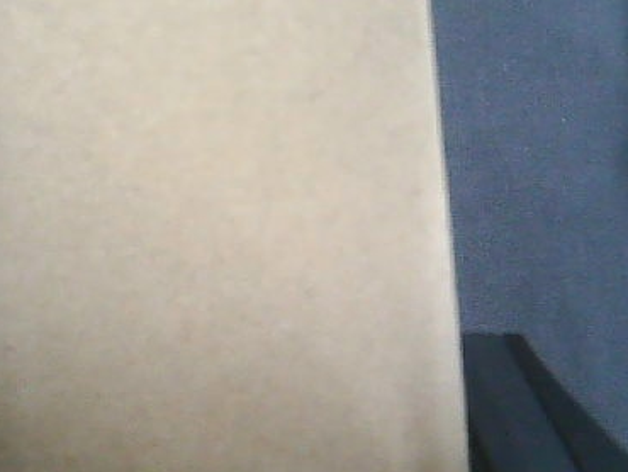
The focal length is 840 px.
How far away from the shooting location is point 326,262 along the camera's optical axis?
80mm

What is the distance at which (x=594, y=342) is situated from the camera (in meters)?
0.451

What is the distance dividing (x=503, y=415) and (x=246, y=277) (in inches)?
1.13

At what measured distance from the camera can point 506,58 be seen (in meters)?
0.439

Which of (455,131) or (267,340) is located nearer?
(267,340)

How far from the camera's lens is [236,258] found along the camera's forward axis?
7.9 centimetres

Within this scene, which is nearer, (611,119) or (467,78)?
(467,78)

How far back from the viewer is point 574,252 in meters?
0.450

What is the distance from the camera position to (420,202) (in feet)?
0.272

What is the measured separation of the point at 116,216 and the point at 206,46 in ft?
0.060

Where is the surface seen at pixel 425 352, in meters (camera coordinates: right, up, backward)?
(0.010, -0.011, -0.082)

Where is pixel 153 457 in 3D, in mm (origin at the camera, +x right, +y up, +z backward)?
(-15, -20, -79)

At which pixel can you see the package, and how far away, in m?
(192,155), 0.078 m

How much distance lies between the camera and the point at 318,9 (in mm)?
80

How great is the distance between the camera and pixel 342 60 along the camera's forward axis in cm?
8.1

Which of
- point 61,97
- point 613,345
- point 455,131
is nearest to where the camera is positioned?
point 61,97

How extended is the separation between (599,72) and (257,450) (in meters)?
0.438
